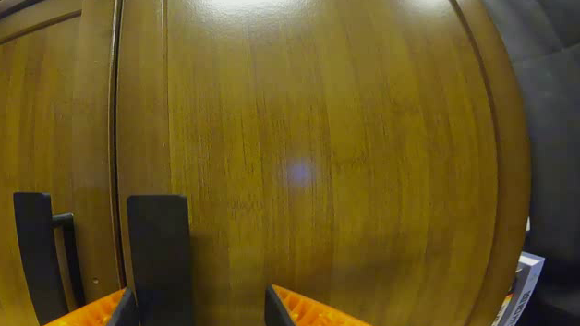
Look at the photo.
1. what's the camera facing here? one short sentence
It's facing the front of a brown wood-grain cabinet up close.
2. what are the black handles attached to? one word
Doors
3. From this vantage point, how far off is the spot at column 8, row 2? Reply in plain English.
From where the picture was taken, the spot at column 8, row 2 is about 14.8 centimeters away.
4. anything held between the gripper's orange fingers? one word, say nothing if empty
Nothing
5. The cabinet at column 328, row 122: more than 8 centimeters from the lens or not? True or false?
true
6. If you measured straight from the spot at column 8, row 2 to the spot at column 408, row 12 with a ruler, what would you get? Reply in plain English.
distance from the spot at column 8, row 2 to the spot at column 408, row 12 is roughly 35.7 centimeters
